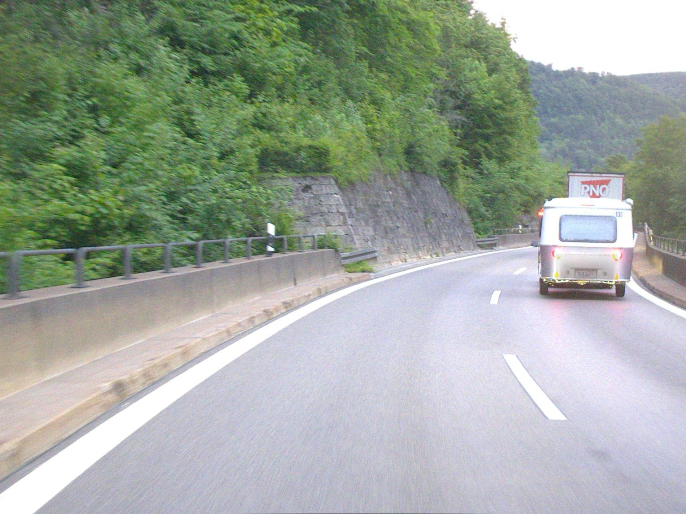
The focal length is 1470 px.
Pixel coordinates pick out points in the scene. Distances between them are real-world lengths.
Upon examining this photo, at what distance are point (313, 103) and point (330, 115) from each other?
1801 mm

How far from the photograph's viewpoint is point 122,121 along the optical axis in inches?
1392

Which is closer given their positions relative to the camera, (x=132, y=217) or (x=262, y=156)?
(x=132, y=217)

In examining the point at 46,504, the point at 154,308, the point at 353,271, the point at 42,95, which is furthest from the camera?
the point at 353,271

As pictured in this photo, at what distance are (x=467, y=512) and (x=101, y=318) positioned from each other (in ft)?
23.5

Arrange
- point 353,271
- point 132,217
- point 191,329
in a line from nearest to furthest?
point 191,329 < point 132,217 < point 353,271

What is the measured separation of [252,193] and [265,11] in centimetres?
1145

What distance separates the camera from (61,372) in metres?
12.9

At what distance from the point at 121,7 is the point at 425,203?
18.6 metres

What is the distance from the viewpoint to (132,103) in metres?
37.1

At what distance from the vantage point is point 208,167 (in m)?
35.5

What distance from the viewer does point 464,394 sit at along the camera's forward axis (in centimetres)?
1380

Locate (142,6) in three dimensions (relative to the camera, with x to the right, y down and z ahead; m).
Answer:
(-6.76, -8.39, 49.45)

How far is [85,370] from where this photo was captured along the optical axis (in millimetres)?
13831

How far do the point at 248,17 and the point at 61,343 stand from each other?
3624 cm

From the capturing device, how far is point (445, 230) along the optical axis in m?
67.3

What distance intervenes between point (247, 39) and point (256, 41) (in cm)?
178

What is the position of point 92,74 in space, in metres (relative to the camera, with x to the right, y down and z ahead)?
(-6.62, -4.80, 38.87)

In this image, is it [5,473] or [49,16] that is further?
[49,16]

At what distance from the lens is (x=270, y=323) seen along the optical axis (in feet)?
72.8

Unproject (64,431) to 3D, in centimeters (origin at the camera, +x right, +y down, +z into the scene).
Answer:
(-189, 118, 996)

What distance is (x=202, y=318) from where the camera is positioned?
803 inches

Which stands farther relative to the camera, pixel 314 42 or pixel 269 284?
pixel 314 42
